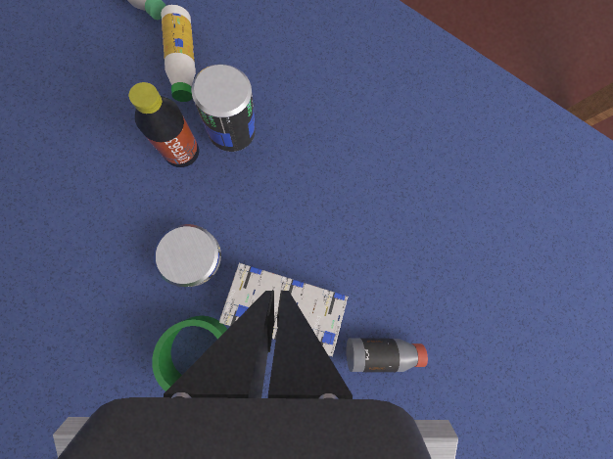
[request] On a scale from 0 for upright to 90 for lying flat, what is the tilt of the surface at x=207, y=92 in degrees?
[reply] approx. 90 deg
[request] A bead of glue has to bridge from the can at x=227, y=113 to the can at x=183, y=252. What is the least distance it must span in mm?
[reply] approx. 127 mm
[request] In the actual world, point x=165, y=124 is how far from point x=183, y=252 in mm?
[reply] approx. 164 mm
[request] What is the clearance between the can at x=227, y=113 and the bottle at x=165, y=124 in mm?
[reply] approx. 20 mm
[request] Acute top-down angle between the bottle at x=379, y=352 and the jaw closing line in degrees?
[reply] approx. 1 deg
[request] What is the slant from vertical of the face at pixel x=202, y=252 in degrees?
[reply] approx. 90 deg
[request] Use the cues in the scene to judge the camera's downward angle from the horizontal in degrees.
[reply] approx. 78 deg
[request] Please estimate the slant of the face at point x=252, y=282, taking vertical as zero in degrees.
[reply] approx. 90 deg
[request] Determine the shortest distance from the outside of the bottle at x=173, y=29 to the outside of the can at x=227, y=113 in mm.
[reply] approx. 37 mm
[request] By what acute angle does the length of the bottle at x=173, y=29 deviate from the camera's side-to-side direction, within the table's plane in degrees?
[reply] approx. 82 deg
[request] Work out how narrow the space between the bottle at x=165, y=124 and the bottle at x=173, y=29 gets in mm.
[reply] approx. 51 mm
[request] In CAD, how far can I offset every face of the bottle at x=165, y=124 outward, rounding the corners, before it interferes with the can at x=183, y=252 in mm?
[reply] approx. 96 mm
